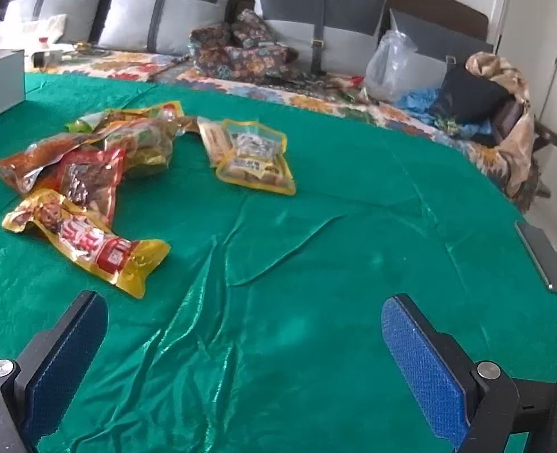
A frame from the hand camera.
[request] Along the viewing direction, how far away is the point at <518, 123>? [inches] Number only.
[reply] 42.4
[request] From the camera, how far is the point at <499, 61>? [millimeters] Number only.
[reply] 1195
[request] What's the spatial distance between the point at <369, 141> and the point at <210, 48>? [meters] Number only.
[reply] 0.751
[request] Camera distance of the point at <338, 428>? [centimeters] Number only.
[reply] 19.5
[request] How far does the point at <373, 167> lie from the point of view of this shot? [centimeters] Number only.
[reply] 54.2
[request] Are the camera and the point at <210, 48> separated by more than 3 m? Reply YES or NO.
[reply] NO
